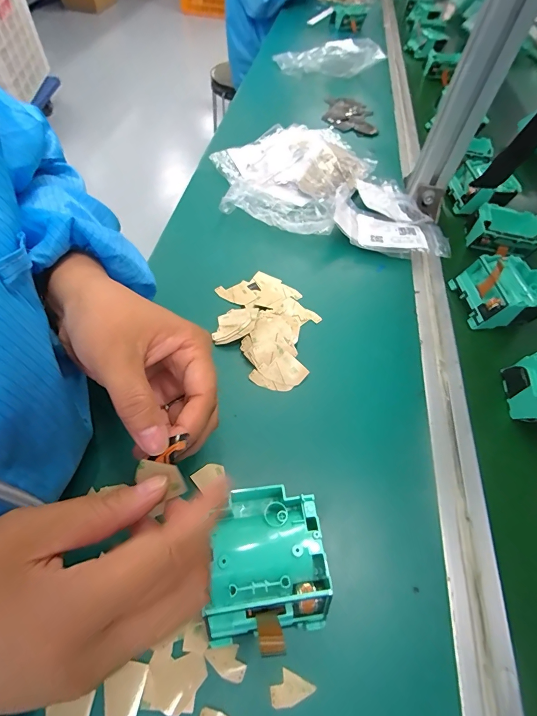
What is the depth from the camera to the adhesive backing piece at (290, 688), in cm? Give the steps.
Opposite edges: (298, 675), (275, 709)
True size across the view ≈ 2.4 cm
Size in pixels = √((298 - 275)² + (709 - 675)²) = 41 px
Focal length ≈ 360 px
Depth = focal length · true size / size in pixels = 360 · 2.4 / 41 = 21.1 cm
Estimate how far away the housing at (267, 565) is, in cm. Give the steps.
Opposite edges: (256, 487), (256, 632)
True size across the view ≈ 9.1 cm
Size in pixels = 632 - 487 = 145 px
Depth = focal length · true size / size in pixels = 360 · 9.1 / 145 = 22.6 cm
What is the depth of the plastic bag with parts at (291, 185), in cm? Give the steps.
Opposite edges: (212, 162), (375, 162)
True size across the view ≈ 22.0 cm
Size in pixels = 375 - 212 = 163 px
Depth = focal length · true size / size in pixels = 360 · 22.0 / 163 = 48.6 cm
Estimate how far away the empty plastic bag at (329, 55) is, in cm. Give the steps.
Opposite edges: (279, 68), (384, 53)
True size across the view ≈ 22.3 cm
Size in pixels = √((384 - 279)² + (68 - 53)²) = 106 px
Depth = focal length · true size / size in pixels = 360 · 22.3 / 106 = 75.7 cm
